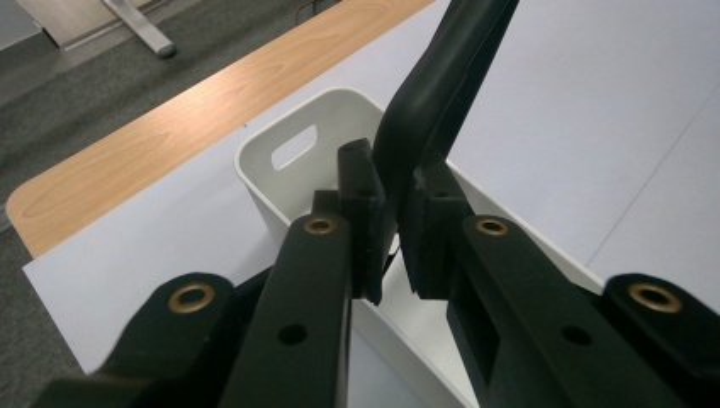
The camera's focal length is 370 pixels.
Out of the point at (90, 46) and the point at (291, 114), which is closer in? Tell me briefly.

The closer one is the point at (291, 114).

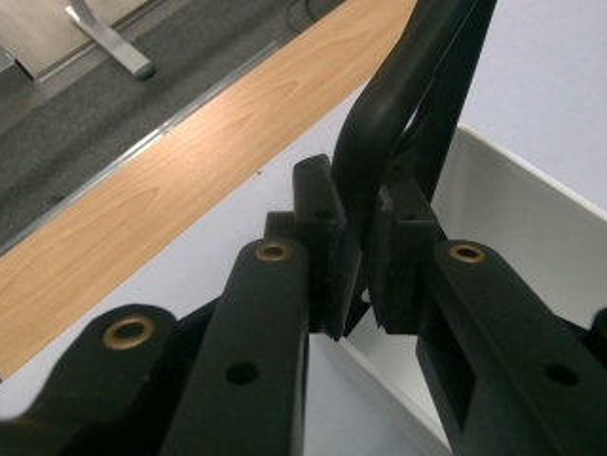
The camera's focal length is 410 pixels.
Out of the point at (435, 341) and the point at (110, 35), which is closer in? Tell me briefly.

The closer one is the point at (435, 341).

